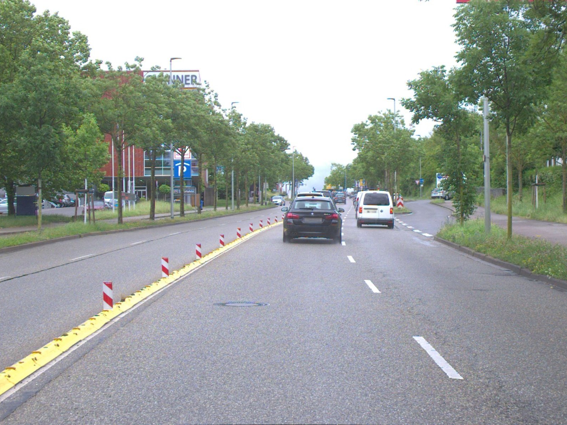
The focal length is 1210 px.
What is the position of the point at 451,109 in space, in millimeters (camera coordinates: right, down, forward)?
(5755, -3510, 41611)

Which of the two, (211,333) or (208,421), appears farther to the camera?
(211,333)

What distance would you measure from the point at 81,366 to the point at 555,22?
17.9 metres

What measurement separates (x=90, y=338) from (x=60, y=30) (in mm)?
57760

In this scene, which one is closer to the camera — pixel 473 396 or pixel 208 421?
pixel 208 421

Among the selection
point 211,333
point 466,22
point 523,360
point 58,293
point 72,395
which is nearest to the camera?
point 72,395

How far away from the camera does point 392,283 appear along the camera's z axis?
20.9 meters

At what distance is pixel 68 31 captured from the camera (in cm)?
6904

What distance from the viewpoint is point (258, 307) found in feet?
52.9

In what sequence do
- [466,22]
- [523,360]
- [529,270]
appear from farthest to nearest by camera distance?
[466,22] > [529,270] > [523,360]

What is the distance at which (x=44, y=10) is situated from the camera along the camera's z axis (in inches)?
2682

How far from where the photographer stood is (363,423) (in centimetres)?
810

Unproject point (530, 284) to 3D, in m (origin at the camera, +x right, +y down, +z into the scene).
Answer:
(4.35, 1.27, 21.40)

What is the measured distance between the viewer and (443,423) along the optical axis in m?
8.22

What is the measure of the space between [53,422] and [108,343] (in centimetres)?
408

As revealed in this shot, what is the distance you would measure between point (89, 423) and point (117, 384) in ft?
5.21

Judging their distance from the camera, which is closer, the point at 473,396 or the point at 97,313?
the point at 473,396

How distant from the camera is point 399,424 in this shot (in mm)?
8238

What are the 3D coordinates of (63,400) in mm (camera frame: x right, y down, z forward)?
(-1621, 1372, 8931)

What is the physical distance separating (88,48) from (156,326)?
6075cm

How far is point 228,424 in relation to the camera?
8042 millimetres

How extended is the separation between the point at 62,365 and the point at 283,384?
2.17m

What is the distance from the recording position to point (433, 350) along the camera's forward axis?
1199 cm
